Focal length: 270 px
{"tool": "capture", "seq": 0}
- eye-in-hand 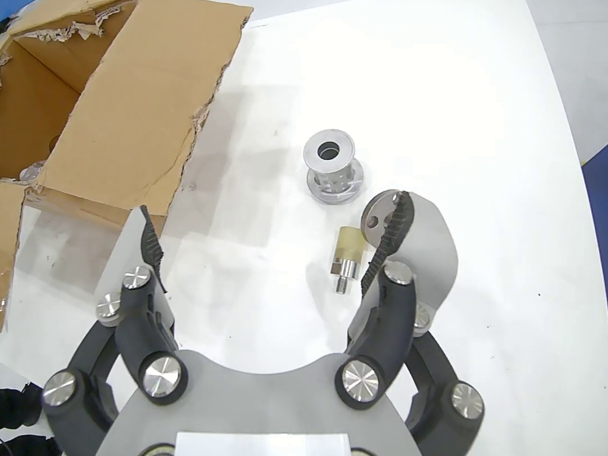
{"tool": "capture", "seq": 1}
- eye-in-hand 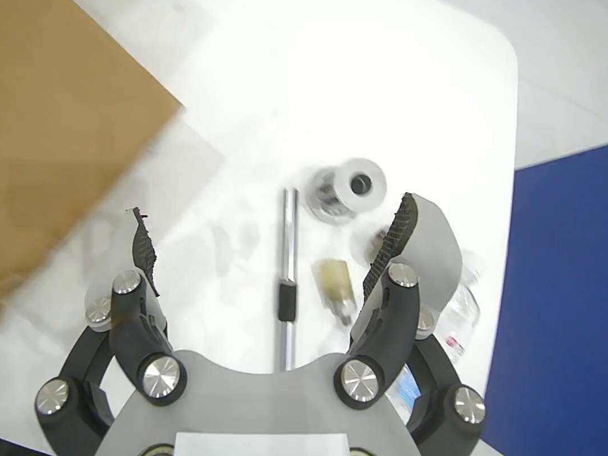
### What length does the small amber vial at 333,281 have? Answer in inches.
2.6in

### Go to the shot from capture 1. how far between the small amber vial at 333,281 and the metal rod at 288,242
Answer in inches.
2.2in

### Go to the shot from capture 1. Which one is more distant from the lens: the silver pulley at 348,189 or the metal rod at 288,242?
The metal rod

